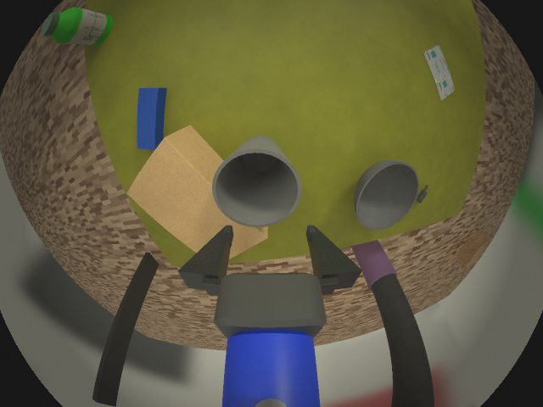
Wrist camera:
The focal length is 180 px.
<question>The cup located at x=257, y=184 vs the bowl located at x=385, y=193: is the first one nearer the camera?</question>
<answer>yes</answer>
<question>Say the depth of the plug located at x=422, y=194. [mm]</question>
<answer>260</answer>
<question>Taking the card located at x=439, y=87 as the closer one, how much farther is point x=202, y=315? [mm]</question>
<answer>1774</answer>
